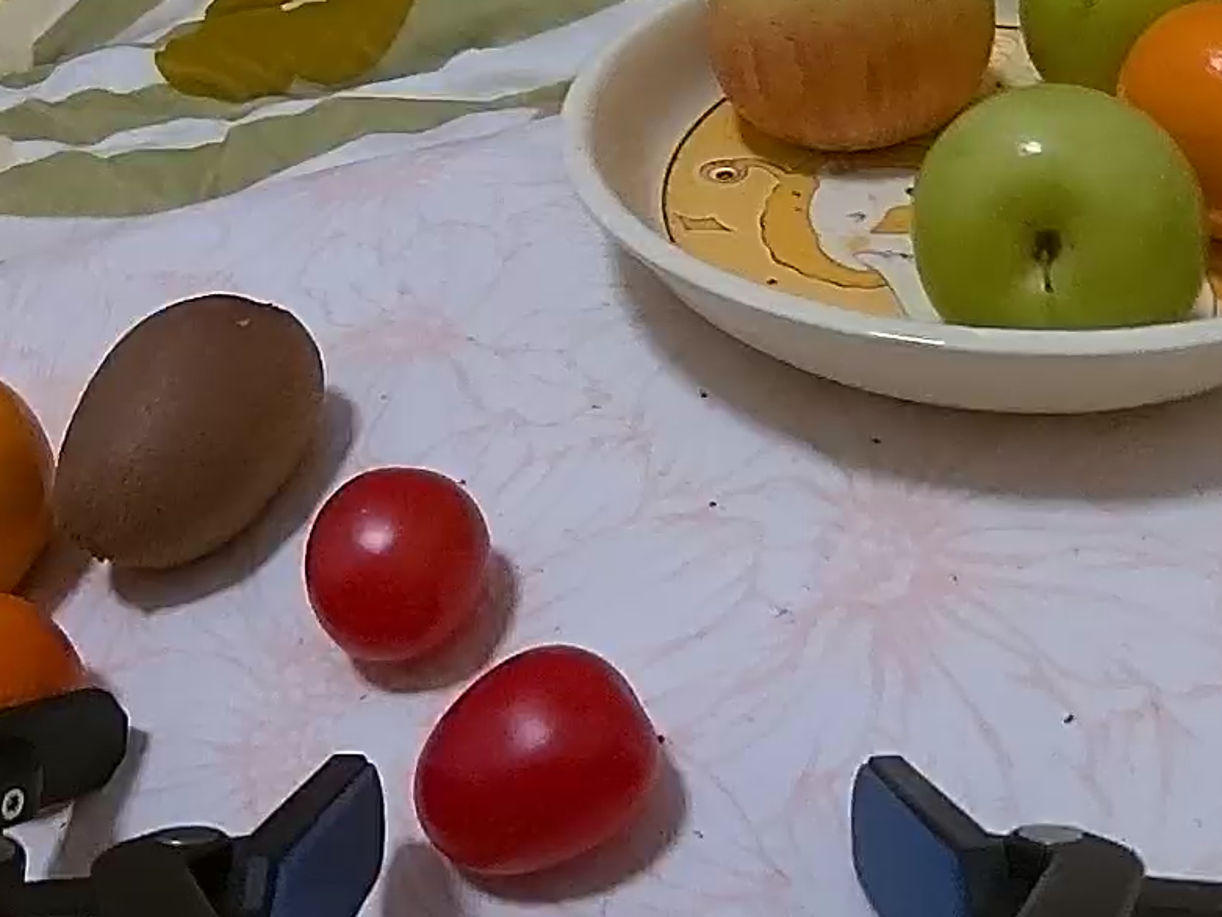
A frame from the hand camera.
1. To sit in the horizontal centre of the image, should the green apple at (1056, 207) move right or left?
Left
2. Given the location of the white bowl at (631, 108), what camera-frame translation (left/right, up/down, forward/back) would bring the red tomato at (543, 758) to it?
Right: 1.5 cm, then up: 13.3 cm, then forward: 12.0 cm
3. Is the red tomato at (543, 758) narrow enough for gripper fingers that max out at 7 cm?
Yep
